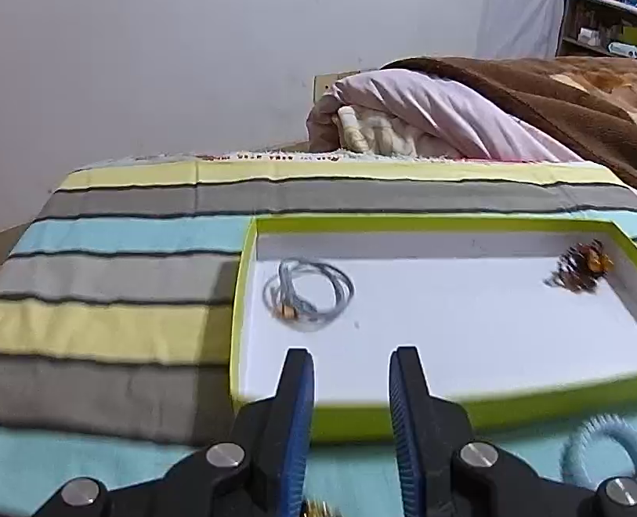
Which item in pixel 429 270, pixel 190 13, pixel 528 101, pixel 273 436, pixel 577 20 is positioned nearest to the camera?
pixel 273 436

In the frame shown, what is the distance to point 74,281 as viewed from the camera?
0.302 meters

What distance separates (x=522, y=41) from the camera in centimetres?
193.3

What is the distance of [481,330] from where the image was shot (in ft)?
0.917

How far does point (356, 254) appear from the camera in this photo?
1.090 ft

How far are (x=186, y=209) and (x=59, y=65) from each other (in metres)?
0.932

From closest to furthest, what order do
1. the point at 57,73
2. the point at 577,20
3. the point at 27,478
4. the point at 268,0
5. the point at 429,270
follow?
the point at 27,478 → the point at 429,270 → the point at 57,73 → the point at 268,0 → the point at 577,20

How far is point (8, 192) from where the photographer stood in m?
1.089

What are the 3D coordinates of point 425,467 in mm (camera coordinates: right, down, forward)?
(18, 36, 76)

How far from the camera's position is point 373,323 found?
0.929 feet

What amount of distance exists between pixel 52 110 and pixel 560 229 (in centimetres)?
118.1

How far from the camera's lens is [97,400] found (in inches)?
8.92

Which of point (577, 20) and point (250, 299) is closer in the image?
point (250, 299)

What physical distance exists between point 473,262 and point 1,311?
1.091 ft

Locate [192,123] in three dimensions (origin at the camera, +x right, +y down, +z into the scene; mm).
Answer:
(-364, -382, 1308)

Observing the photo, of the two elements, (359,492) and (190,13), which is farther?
(190,13)

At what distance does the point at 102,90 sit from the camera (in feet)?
3.628

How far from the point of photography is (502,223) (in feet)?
1.082

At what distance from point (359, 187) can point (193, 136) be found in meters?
1.039

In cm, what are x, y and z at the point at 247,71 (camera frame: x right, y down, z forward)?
(-21.0, -53.7, 131.3)

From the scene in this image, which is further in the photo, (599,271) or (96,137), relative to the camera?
(96,137)

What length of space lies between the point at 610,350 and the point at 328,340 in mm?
180

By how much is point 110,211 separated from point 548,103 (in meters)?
0.632
